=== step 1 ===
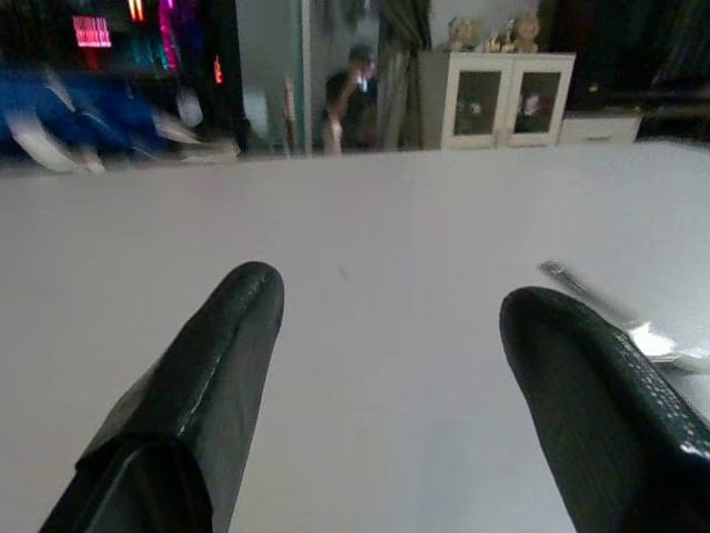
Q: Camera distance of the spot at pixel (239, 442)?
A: ~7.6 cm
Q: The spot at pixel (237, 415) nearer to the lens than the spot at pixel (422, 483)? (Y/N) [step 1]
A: Y
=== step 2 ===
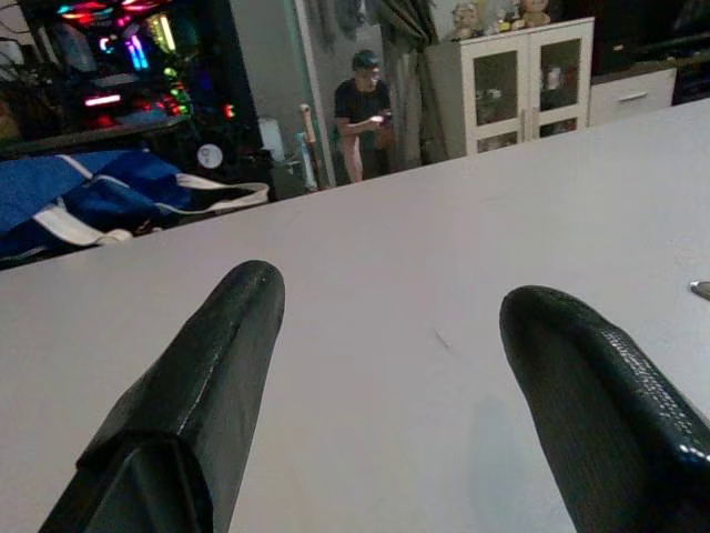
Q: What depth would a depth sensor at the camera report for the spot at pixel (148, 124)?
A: ~91.2 cm
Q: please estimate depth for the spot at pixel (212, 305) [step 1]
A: ~8.0 cm
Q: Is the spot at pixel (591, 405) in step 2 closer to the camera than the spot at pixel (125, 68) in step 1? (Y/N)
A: Y
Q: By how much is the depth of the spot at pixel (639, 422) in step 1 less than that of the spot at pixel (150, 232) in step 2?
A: 65.7 cm
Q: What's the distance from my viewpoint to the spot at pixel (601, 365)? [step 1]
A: ~6.9 cm
